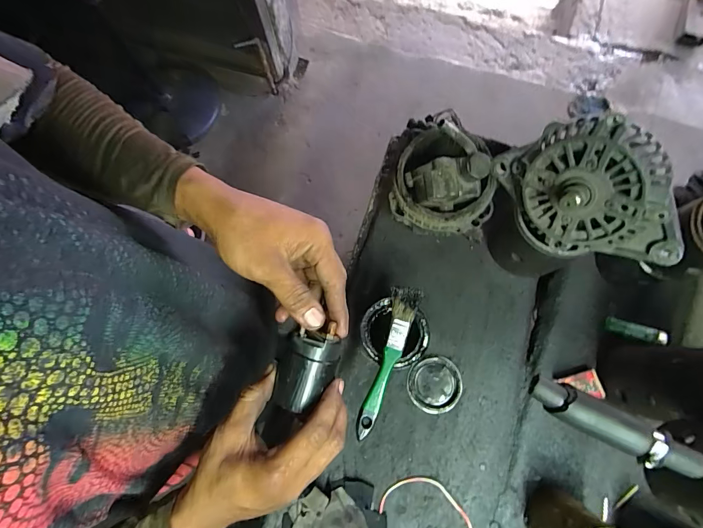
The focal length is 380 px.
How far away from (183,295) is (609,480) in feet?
1.90

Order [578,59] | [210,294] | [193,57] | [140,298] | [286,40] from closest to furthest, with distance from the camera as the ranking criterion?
1. [140,298]
2. [210,294]
3. [286,40]
4. [193,57]
5. [578,59]

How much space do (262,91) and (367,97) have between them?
1.587ft

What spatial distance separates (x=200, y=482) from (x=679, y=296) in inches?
25.38

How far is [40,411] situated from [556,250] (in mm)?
478

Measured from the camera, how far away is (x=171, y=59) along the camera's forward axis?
1.66 m

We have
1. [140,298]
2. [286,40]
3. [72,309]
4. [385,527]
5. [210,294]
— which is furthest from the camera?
[286,40]

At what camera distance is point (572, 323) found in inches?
21.53

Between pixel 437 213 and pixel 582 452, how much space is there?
376 millimetres

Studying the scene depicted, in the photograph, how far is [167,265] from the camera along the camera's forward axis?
31.4cm

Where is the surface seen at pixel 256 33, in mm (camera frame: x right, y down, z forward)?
(-347, -841, 1371)

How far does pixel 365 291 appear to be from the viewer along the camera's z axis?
1.916 feet

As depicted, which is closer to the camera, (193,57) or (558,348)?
(558,348)

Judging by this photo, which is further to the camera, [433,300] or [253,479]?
[433,300]

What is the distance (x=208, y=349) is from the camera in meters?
0.36

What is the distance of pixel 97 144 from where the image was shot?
308 millimetres

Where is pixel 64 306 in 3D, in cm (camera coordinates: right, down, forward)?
(-16.1, 2.4, 21.1)

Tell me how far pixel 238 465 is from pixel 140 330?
0.417ft

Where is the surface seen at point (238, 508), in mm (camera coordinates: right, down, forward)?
(-87, 188, 289)

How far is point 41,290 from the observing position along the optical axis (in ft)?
0.65

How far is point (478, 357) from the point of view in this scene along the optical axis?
54.5 centimetres

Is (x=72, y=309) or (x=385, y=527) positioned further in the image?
(x=385, y=527)

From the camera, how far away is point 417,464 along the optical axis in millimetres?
514
